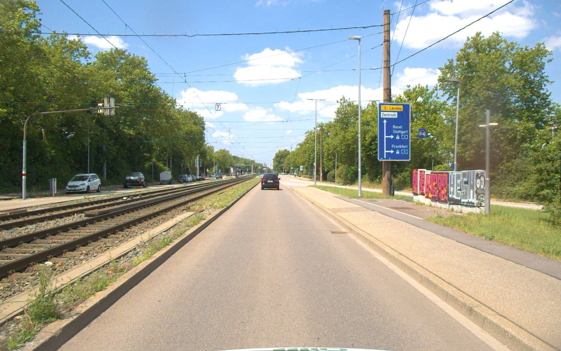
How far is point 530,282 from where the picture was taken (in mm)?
5842

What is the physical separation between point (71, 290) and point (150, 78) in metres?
68.7

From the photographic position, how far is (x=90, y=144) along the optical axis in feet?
193

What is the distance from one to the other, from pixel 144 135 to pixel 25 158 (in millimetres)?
37402

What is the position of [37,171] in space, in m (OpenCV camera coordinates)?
(-22.91, -0.06, 43.65)

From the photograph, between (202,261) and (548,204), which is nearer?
(202,261)

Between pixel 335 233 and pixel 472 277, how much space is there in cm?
615

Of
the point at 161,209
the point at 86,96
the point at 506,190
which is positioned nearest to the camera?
the point at 161,209

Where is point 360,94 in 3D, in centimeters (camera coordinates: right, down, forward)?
(424, -416, 2648)

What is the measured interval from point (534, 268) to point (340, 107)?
7127 cm

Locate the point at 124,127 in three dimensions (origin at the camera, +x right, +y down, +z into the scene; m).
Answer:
(-22.68, -6.09, 66.65)

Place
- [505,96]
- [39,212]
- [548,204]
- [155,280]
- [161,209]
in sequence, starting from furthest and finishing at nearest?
[505,96] > [161,209] > [39,212] > [548,204] > [155,280]

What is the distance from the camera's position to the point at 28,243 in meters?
10.6

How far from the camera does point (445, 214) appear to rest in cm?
1500

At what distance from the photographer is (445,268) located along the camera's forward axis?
272 inches

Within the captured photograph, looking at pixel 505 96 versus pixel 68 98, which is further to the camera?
pixel 68 98

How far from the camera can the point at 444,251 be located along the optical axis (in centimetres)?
827

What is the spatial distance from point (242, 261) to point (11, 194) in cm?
3488

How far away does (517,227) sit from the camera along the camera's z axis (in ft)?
36.7

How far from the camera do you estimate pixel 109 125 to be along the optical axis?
58.7 meters

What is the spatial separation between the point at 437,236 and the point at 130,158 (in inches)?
2803

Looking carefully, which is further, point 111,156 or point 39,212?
point 111,156

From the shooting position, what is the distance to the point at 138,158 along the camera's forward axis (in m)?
75.6
